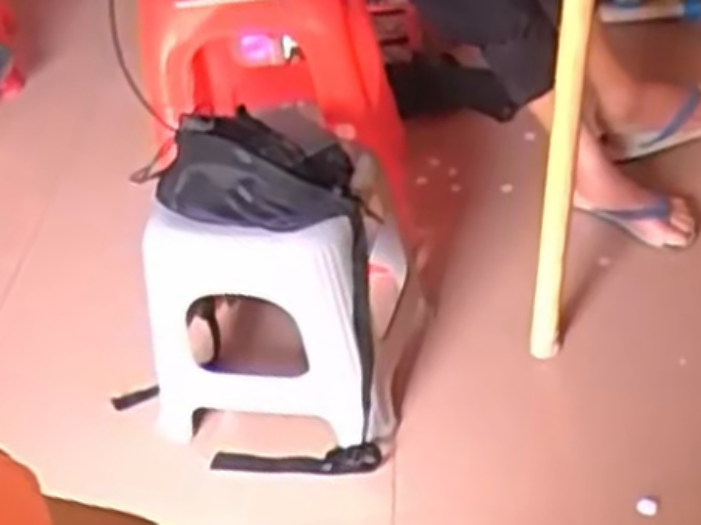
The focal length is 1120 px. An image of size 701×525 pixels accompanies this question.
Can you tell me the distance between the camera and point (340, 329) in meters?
1.392

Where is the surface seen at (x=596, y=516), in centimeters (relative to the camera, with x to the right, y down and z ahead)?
(33.4, 34.7, 151.8)

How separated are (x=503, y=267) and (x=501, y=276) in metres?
0.019

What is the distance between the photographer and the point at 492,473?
157.4cm

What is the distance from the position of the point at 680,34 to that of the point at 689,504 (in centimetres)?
114.8

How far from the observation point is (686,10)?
230.9 centimetres

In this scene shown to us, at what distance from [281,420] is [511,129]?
895 millimetres

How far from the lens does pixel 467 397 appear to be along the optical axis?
5.392 feet

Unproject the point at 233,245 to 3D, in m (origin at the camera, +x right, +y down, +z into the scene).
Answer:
(-0.136, -0.021, 1.365)

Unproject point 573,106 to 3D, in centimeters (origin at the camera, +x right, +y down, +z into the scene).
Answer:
(29.2, -20.6, 144.6)

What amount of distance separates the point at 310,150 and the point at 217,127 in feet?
0.416

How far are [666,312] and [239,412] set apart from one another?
0.659m

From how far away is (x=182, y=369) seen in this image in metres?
1.451

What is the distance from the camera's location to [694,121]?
1.815 m

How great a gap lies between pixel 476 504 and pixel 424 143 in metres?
0.784

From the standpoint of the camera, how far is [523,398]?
1637 mm

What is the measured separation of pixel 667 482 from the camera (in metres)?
1.528

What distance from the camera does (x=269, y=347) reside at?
1746 mm
